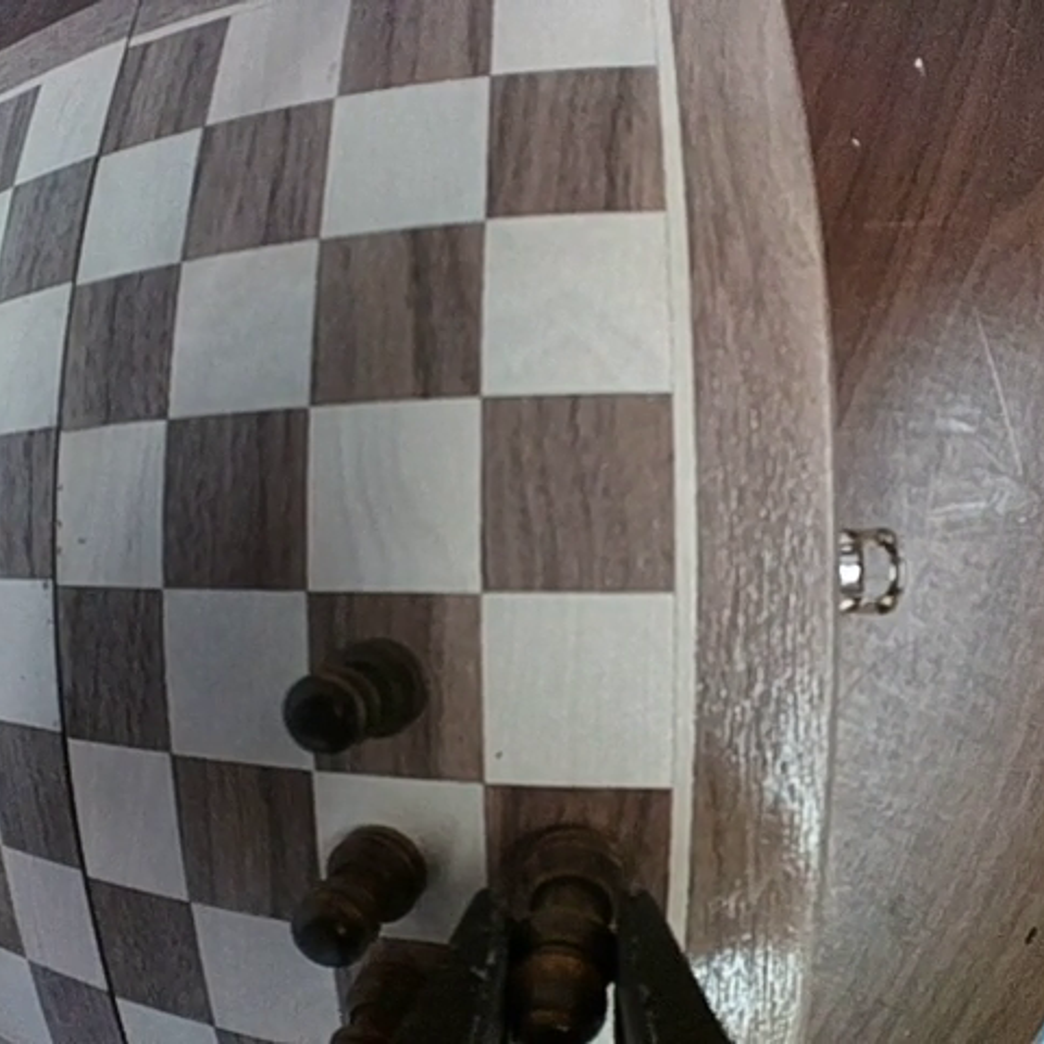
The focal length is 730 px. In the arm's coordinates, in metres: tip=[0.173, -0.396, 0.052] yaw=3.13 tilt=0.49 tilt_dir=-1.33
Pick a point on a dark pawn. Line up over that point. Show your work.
Dark pawn: at (370, 890)
Where the gripper would land: (564, 923)
Offset right in the picture ≈ -0.028 m
Offset up in the picture ≈ 0.002 m
Picture right, in the arm's axes = (cos(yaw), sin(yaw)) = (cos(3.13), sin(3.13)) = (-1.000, 0.012)
Picture up, in the arm's axes = (-sin(yaw), cos(yaw)) = (-0.012, -1.000)
Move = offset right × picture right + offset up × picture up = -0.028 × (-1.000, 0.012) + 0.002 × (-0.012, -1.000) = (0.028, -0.002) m
New position = tip + move = (0.173, -0.396) + (0.028, -0.002) = (0.201, -0.398) m
Distance to move = √(0.028² + (-0.002)²) = 0.028 m
Lined up to begin with (within 0.02 m)? 0.028 ≥ 0.02, so no
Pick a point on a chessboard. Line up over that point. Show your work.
Chessboard: at (288, 353)
Where the gripper would land: (564, 923)
Offset right in the picture ≈ -0.049 m
Offset up in the picture ≈ 0.085 m
Picture right, in the arm's axes = (cos(yaw), sin(yaw)) = (cos(3.13), sin(3.13)) = (-1.000, 0.012)
Picture up, in the arm's axes = (-sin(yaw), cos(yaw)) = (-0.012, -1.000)
Move = offset right × picture right + offset up × picture up = -0.049 × (-1.000, 0.012) + 0.085 × (-0.012, -1.000) = (0.048, -0.086) m
New position = tip + move = (0.173, -0.396) + (0.048, -0.086) = (0.221, -0.482) m
Distance to move = √(0.048² + (-0.086)²) = 0.098 m
Lined up to begin with (within 0.02 m)? 0.098 ≥ 0.02, so no
